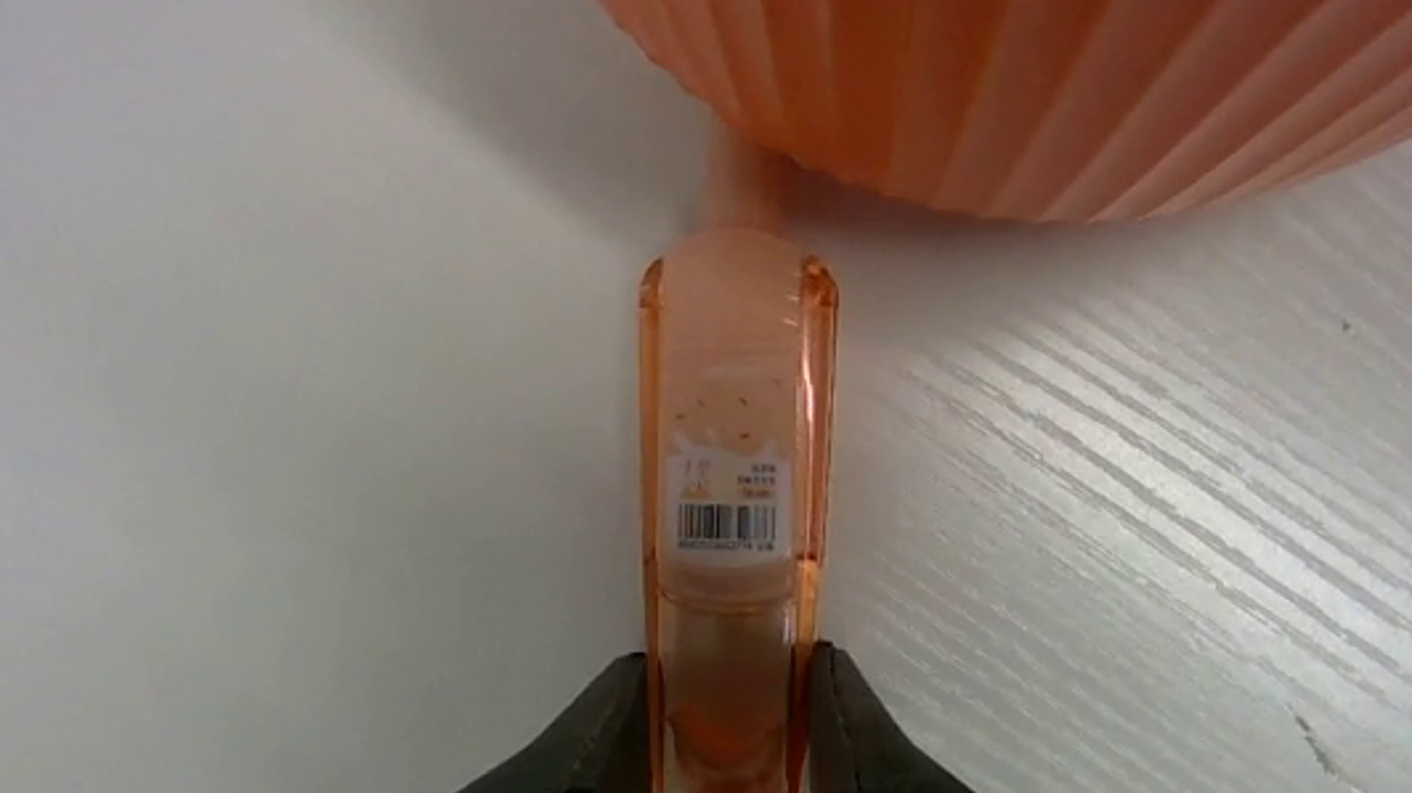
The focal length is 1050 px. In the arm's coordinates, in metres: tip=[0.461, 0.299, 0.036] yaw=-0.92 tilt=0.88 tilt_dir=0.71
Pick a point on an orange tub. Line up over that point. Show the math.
Orange tub: at (1044, 59)
Spot straight below the gripper: (732, 678)
Offset right in the image ~ 0.032 m
Offset up in the image ~ 0.055 m
Image right, in the arm's axes = (cos(yaw), sin(yaw)) = (cos(-0.92), sin(-0.92)) = (0.606, -0.796)
Image up, in the arm's axes = (-sin(yaw), cos(yaw)) = (0.796, 0.606)
Move = offset right * image right + offset up * image up = 0.032 * (0.606, -0.796) + 0.055 * (0.796, 0.606) = (0.063, 0.008) m
Goal = tip + move = (0.461, 0.299) + (0.063, 0.008) = (0.524, 0.307) m
Length of the move = sqrt(0.063**2 + 0.008**2) = 0.064 m
Lined up to begin with (within 0.02 m)? 0.064 >= 0.02, so no
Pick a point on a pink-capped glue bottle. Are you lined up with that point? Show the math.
Pink-capped glue bottle: at (739, 303)
Spot straight below the gripper: (732, 678)
Offset right in the image ~ 0.004 m
Offset up in the image ~ 0.048 m
Image right, in the arm's axes = (cos(yaw), sin(yaw)) = (cos(-0.92), sin(-0.92)) = (0.606, -0.796)
Image up, in the arm's axes = (-sin(yaw), cos(yaw)) = (0.796, 0.606)
Move = offset right * image right + offset up * image up = 0.004 * (0.606, -0.796) + 0.048 * (0.796, 0.606) = (0.041, 0.026) m
Goal = tip + move = (0.461, 0.299) + (0.041, 0.026) = (0.502, 0.325) m
Length of the move = sqrt(0.041**2 + 0.026**2) = 0.049 m
Lined up (within 0.02 m)? 0.049 >= 0.02, so no
